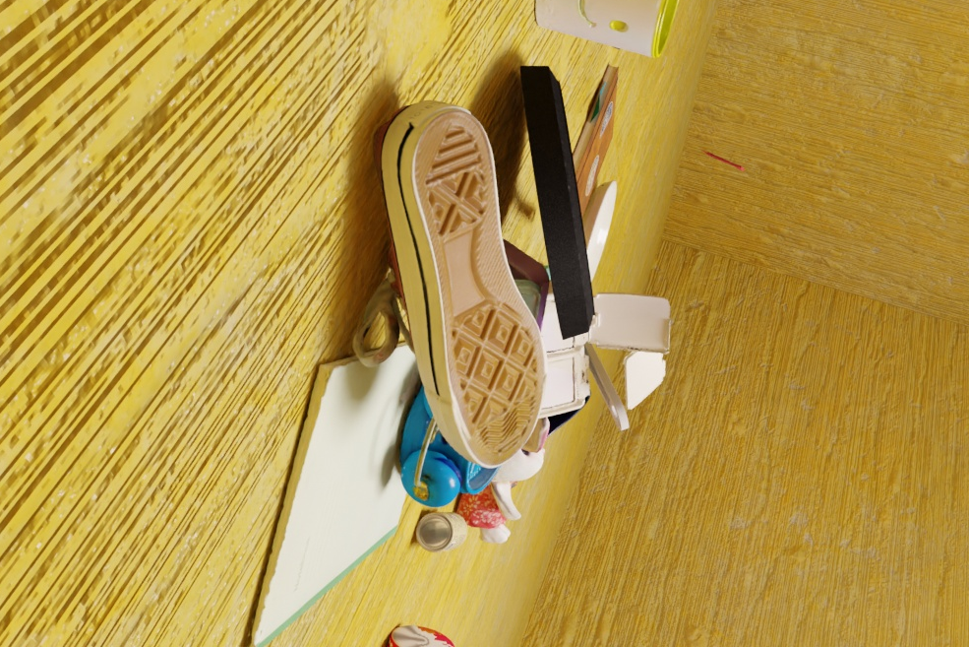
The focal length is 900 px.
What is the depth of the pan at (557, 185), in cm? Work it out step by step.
Opposite edges: (536, 66), (580, 334)
True size across the line of sight ~ 24.4 cm
Size in pixels = sqrt((580 - 536)**2 + (334 - 66)**2) = 272 px
Distance = focal length * true size / size in pixels = 900 * 24.4 / 272 = 80.7 cm
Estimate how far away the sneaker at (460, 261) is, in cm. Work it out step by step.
Opposite edges: (414, 103), (507, 460)
True size across the line of sight ~ 22.6 cm
Size in pixels = sqrt((507 - 414)**2 + (460 - 103)**2) = 369 px
Distance = focal length * true size / size in pixels = 900 * 22.6 / 369 = 55.1 cm
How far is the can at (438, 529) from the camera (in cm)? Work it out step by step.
Opposite edges: (414, 532), (467, 532)
True size across the line of sight ~ 5.4 cm
Size in pixels = 467 - 414 = 53 px
Distance = focal length * true size / size in pixels = 900 * 5.4 / 53 = 91.7 cm
